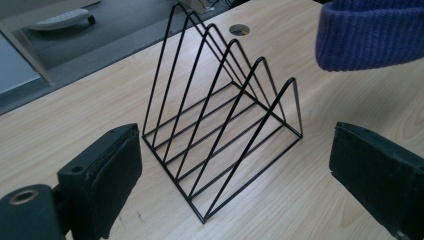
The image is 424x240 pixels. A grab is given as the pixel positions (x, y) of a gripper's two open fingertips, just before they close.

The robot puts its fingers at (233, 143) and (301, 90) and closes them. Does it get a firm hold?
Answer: Yes

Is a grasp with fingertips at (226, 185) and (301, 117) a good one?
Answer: No

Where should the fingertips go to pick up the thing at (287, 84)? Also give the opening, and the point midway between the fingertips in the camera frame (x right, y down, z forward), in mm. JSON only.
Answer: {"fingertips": [[224, 150], [289, 93]], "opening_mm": 80, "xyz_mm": [39, 0, 171]}

